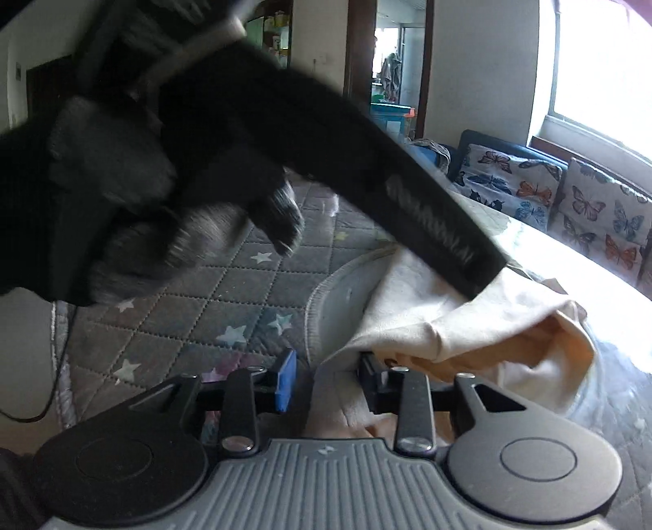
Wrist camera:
Estimate depth: the spot at pixel <583, 294>. In m, please. Roughly is fine. Number only. 0.3
From the camera, how far is the spot at pixel <421, 144> (m)? Roughly is fine. Number only. 1.6
How far does the camera sit from the spot at pixel <446, 71> (m)? Roughly is fine. Number only. 1.6
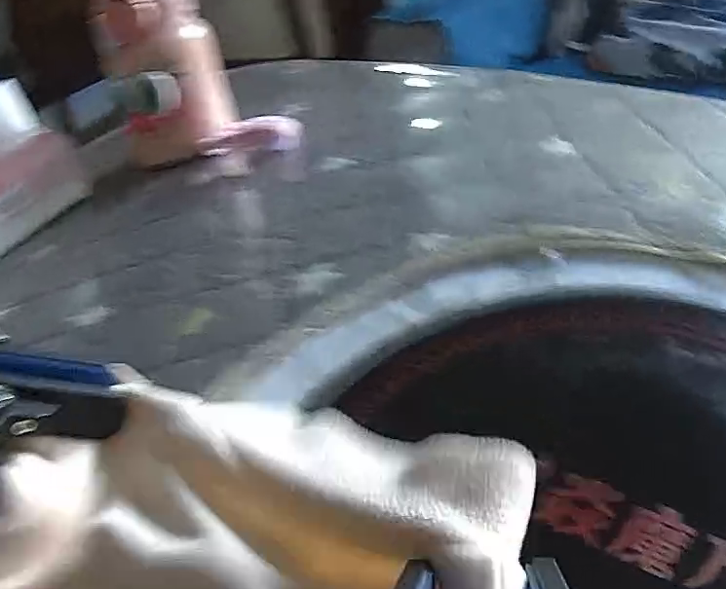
Estimate depth: the spot at pixel <505, 247>. In m, please. Roughly is fine. Number only. 0.3
From the camera, how far is the spot at pixel <625, 255> (m)? Roughly is fine. Number only. 0.3
How far does the camera sit from the spot at pixel <60, 349> (m)? Roughly is fine. Number only. 0.4
